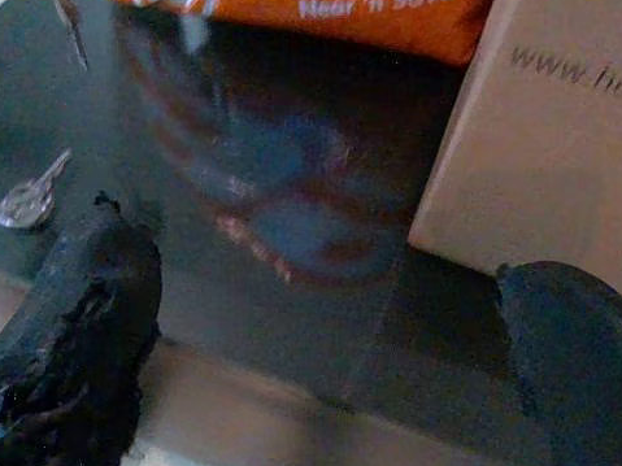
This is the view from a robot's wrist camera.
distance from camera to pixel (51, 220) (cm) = 26
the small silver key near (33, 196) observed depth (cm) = 26
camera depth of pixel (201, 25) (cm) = 35
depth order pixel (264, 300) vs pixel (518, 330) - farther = pixel (264, 300)
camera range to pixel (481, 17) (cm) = 29
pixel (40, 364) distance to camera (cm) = 6
